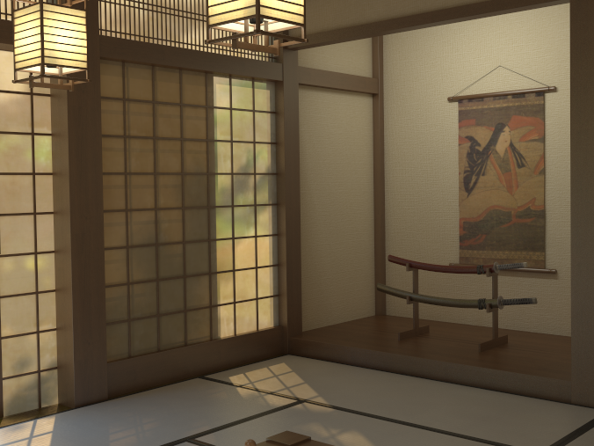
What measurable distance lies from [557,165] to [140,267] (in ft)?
11.2

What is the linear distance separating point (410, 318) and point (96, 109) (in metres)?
3.70

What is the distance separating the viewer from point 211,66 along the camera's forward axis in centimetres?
569

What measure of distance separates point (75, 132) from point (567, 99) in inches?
151

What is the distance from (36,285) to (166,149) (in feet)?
4.38

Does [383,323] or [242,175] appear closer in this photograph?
[242,175]

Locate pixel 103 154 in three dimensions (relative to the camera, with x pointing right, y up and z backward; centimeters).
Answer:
(-128, 45, -508)

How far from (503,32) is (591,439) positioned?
3635 millimetres

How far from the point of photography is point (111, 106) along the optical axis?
202 inches

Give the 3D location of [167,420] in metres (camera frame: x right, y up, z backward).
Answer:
(-0.76, -1.16, -4.56)

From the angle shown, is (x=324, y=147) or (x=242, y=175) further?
(x=324, y=147)

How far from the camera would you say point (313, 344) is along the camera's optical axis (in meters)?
6.25

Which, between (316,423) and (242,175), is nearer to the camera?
(316,423)

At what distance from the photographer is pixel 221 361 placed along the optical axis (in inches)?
232

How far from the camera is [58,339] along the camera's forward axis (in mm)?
4937

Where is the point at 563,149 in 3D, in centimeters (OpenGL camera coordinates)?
(212, 59, -633)

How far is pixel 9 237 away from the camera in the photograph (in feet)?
15.4

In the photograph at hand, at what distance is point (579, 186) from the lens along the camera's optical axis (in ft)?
15.8

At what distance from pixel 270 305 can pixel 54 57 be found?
364 centimetres

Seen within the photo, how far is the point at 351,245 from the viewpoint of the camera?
7171 millimetres

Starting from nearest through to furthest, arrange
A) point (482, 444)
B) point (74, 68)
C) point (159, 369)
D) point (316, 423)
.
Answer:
1. point (74, 68)
2. point (482, 444)
3. point (316, 423)
4. point (159, 369)

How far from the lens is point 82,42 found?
125 inches

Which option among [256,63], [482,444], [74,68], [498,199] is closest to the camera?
[74,68]
